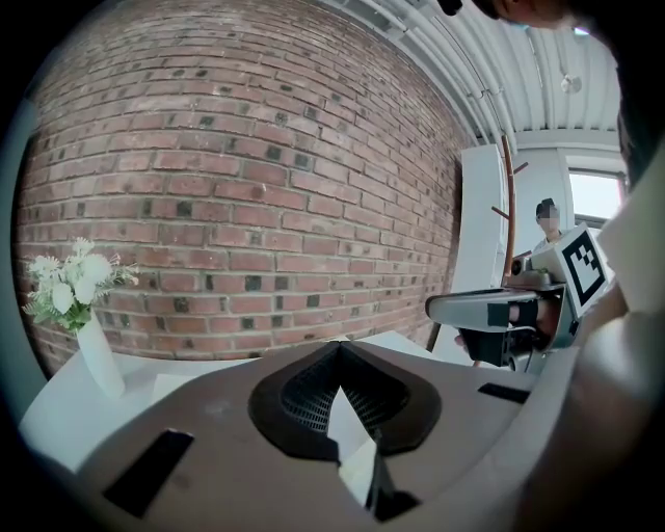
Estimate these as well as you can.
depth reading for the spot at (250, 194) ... 343 mm
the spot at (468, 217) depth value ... 808 mm
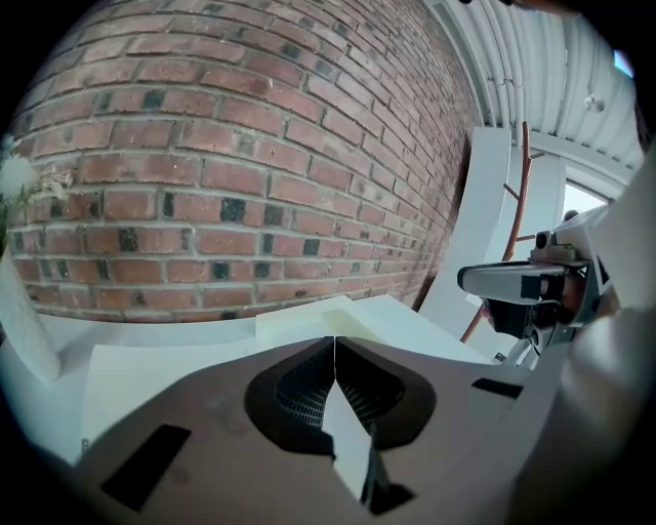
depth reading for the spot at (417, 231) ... 660 mm
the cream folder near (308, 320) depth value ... 324 mm
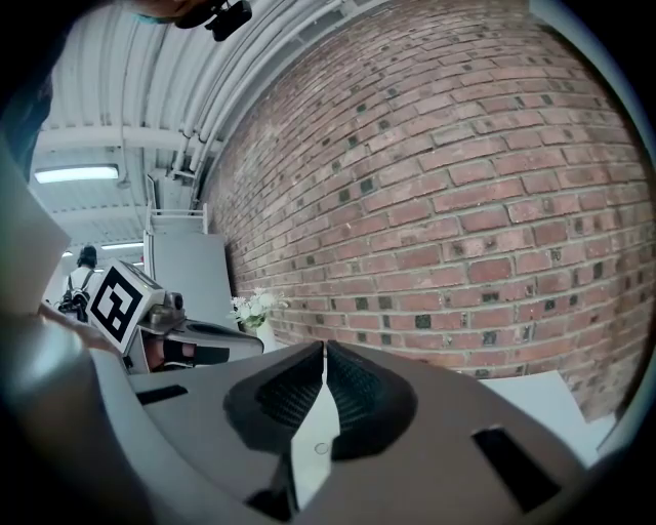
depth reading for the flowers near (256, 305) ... 515 mm
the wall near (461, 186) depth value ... 276 mm
